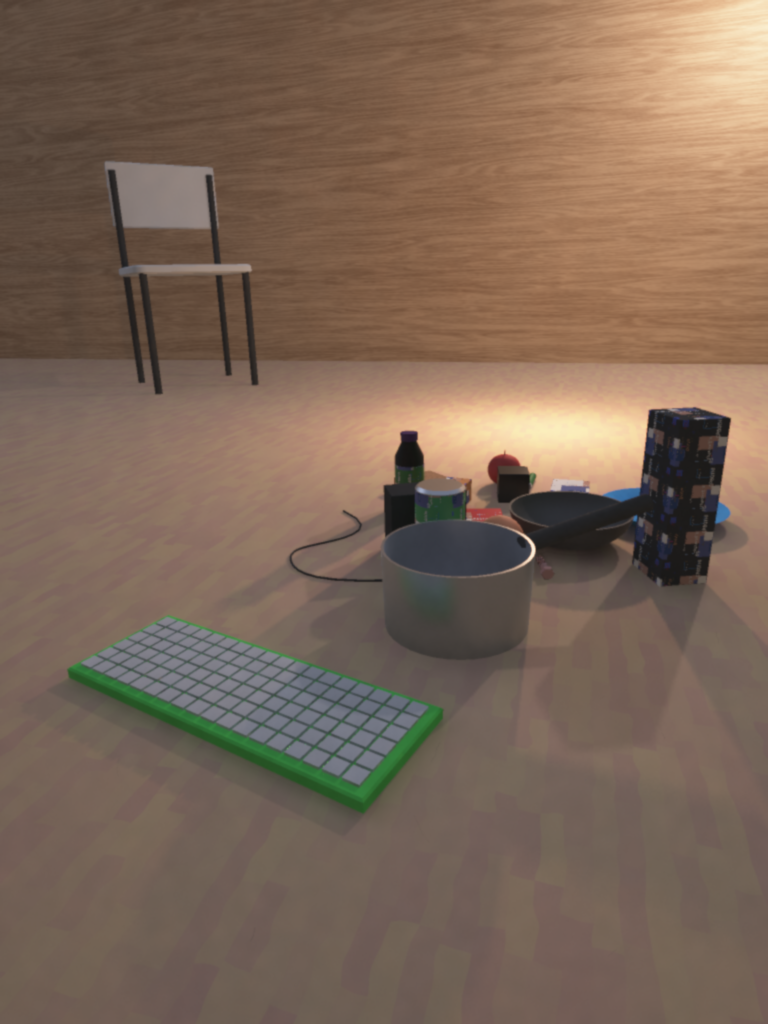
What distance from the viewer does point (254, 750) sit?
20.98 inches

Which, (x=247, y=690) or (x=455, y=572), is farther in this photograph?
(x=455, y=572)

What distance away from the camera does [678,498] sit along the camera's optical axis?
79.1cm

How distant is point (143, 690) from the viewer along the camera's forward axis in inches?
24.06

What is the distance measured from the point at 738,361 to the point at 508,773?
2.946 metres

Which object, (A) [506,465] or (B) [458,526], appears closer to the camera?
(B) [458,526]

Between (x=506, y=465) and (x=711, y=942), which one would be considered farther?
(x=506, y=465)

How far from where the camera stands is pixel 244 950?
38.6 cm

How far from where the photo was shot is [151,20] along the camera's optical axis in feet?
10.316

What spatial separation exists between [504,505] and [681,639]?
47.7 centimetres

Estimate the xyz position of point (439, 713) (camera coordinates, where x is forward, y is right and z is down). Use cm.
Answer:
(57.6, 4.9, 17.8)

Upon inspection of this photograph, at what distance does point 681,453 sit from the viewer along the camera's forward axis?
2.533 feet

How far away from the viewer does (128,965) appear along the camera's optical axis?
1.245 ft

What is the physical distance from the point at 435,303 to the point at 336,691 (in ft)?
9.413

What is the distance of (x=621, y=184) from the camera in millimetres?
2817

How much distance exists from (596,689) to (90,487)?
107.5cm

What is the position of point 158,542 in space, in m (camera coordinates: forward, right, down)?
(1.017, -0.352, 0.048)
